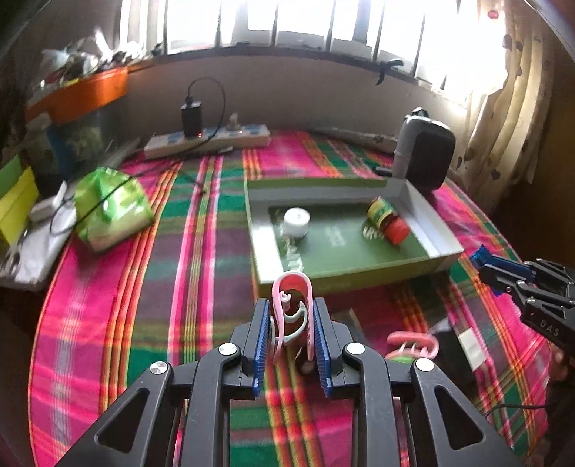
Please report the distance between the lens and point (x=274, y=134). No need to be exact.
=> 49 cm
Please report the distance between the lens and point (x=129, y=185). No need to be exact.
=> 26 cm
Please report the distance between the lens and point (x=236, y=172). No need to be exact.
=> 34 cm
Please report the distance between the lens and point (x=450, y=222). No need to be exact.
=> 31 cm
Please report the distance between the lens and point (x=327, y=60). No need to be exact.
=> 46 cm
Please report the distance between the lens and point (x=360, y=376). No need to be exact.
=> 6 cm
